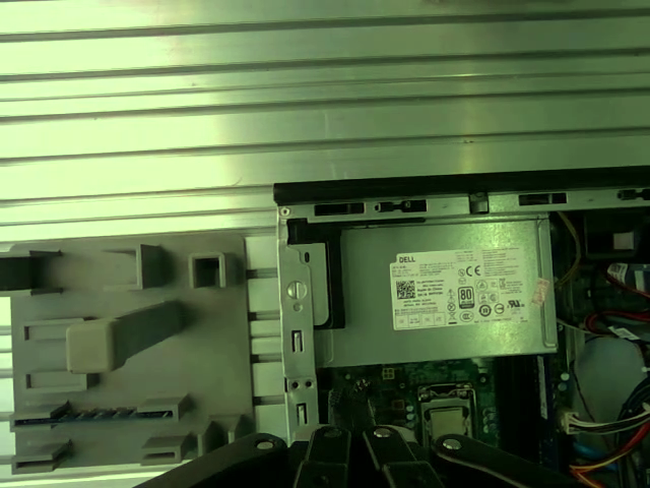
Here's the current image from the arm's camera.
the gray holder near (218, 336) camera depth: 37 cm
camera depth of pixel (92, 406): 37 cm
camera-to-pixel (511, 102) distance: 39 cm
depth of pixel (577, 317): 36 cm
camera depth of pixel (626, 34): 39 cm
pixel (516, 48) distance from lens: 39 cm
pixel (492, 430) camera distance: 36 cm
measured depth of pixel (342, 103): 39 cm
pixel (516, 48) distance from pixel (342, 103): 18 cm
